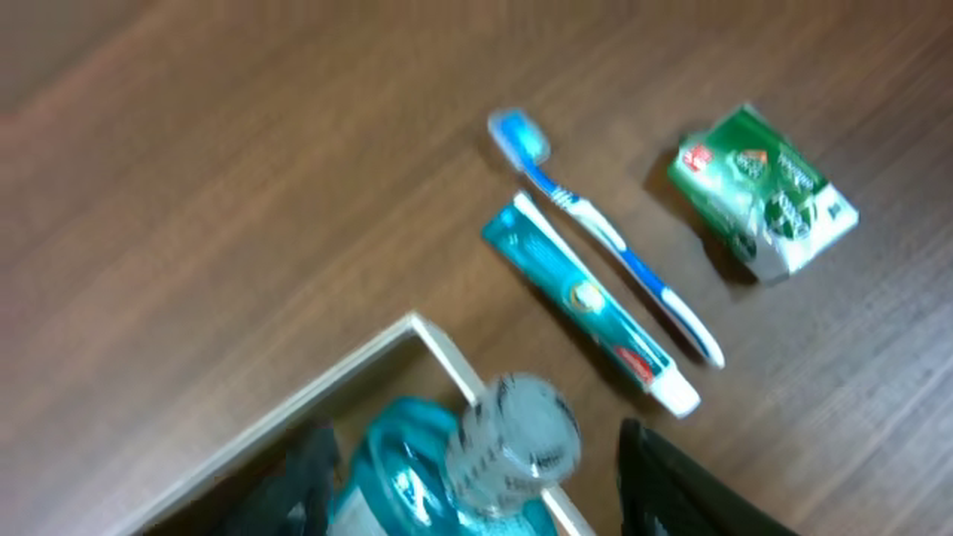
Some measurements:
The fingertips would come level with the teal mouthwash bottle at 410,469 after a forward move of 0.043 metres.
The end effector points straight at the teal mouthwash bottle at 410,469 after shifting 0.021 metres left and 0.057 metres down.
